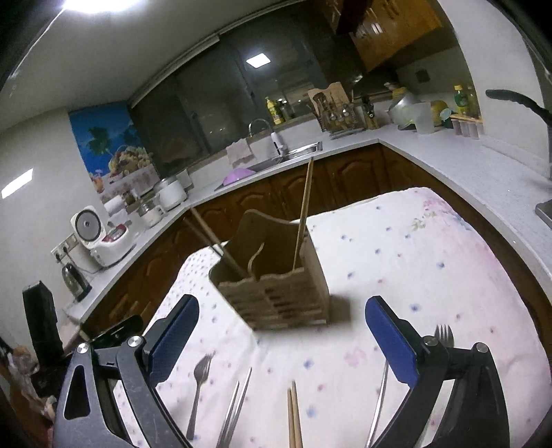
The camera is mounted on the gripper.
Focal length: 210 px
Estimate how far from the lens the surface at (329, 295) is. 342 mm
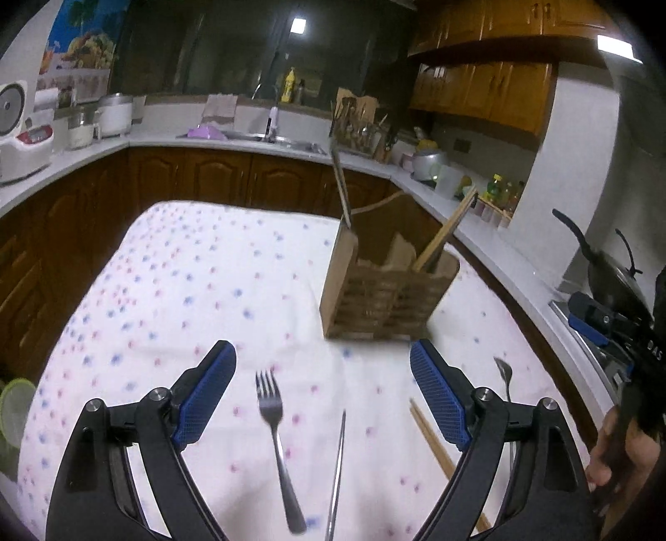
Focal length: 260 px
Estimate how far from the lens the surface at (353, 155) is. 1511 mm
